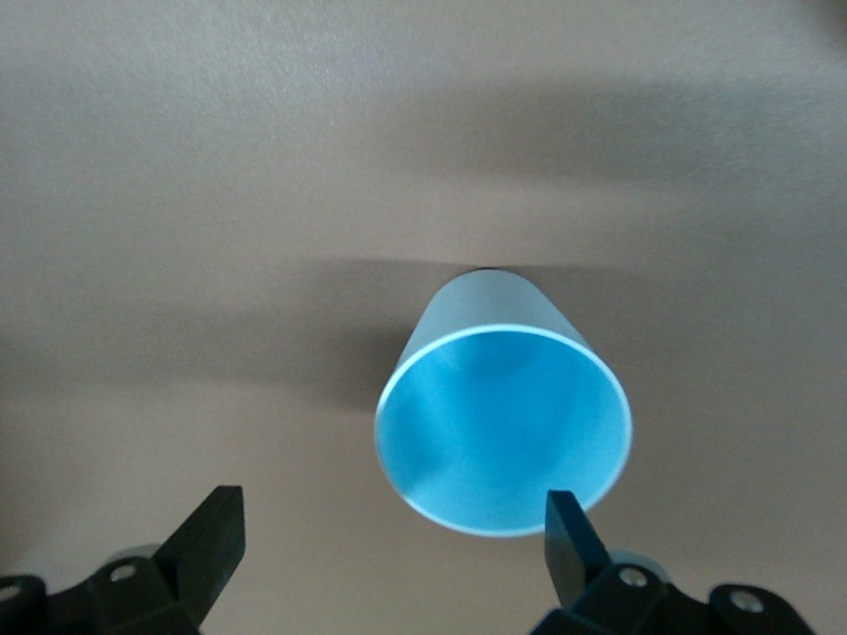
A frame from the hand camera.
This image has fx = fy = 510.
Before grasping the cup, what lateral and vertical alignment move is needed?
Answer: Right: 0.042 m, up: 0.019 m.
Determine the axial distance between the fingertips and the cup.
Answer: 0.059 m.
